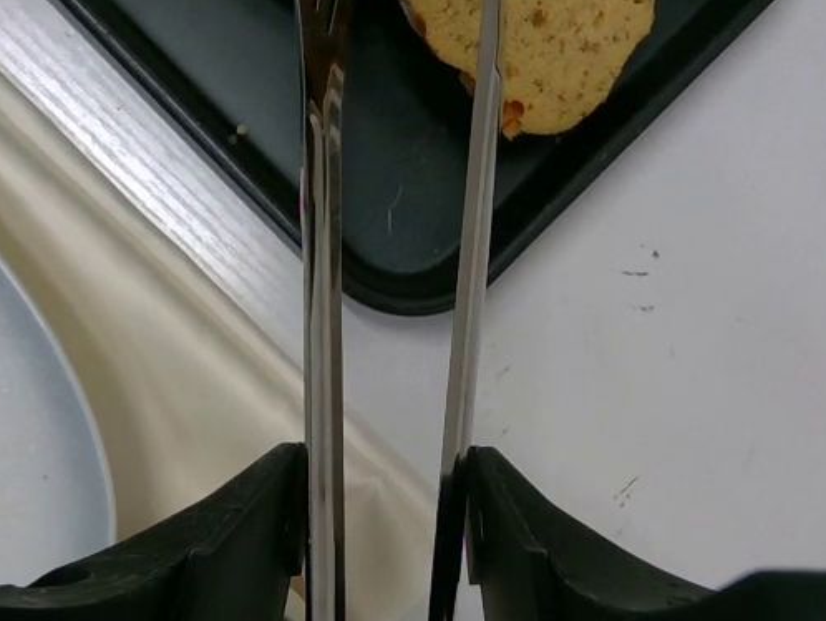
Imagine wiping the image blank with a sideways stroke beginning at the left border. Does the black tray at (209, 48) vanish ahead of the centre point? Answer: Yes
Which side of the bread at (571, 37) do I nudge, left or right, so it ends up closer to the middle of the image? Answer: Right
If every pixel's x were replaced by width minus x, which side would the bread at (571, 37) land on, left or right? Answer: Left
